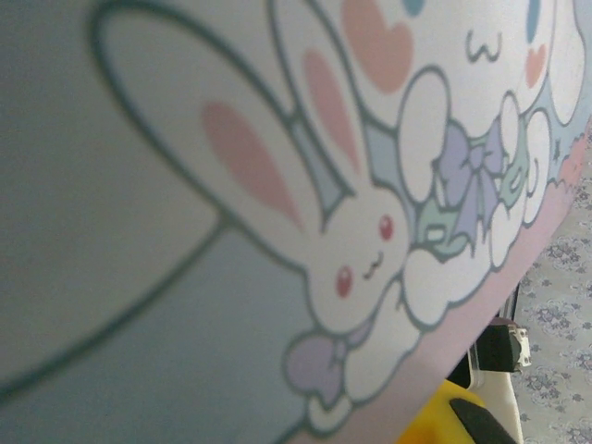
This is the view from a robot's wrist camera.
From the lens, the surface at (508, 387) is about 7.1 inches away.
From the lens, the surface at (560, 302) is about 24.4 inches away.
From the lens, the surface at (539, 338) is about 24.4 inches away.
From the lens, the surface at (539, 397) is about 23.4 inches away.
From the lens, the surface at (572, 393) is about 22.7 inches away.
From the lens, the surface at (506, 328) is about 7.3 inches away.
